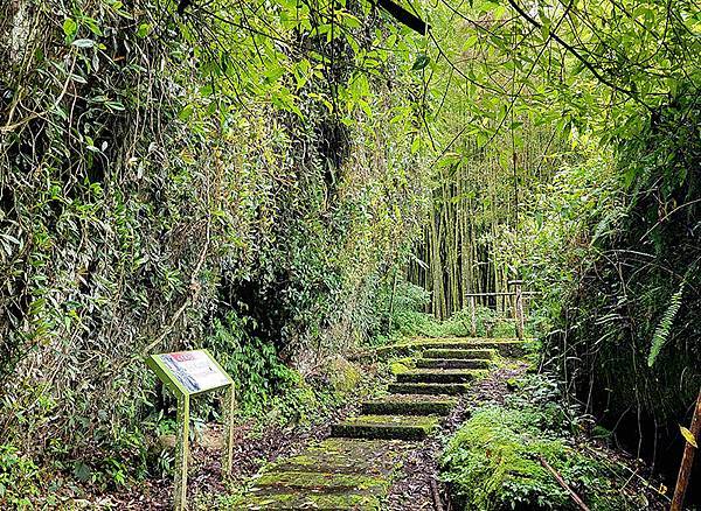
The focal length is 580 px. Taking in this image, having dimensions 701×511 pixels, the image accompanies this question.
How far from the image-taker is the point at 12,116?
8.66ft

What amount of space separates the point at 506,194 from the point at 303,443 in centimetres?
746

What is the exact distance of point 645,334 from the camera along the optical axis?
368cm

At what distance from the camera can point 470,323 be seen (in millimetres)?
11516

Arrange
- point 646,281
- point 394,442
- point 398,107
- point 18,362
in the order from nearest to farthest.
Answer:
point 398,107 → point 18,362 → point 646,281 → point 394,442

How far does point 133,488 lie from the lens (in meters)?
3.94

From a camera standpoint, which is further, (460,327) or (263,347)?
(460,327)

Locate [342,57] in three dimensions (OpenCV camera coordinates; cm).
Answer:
(-8, -198, 583)

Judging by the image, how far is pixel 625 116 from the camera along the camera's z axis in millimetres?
2932

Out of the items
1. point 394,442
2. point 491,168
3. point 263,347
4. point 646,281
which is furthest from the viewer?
point 491,168

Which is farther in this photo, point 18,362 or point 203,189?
point 203,189

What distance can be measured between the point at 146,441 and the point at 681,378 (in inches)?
142

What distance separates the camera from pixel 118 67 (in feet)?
10.8

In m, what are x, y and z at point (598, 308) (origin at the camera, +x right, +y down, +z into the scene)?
(1.81, 0.39, 4.25)

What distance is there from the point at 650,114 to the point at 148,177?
288 centimetres

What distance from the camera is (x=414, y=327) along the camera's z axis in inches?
446

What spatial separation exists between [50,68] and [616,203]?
3.67m

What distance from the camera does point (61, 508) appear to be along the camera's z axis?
3.28m

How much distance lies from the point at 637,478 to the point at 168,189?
141 inches

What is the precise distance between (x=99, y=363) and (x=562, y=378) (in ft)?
12.2

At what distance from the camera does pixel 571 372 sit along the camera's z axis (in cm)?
488

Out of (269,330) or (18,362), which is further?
(269,330)

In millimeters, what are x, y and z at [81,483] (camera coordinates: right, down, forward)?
(-1721, 1460, 3730)
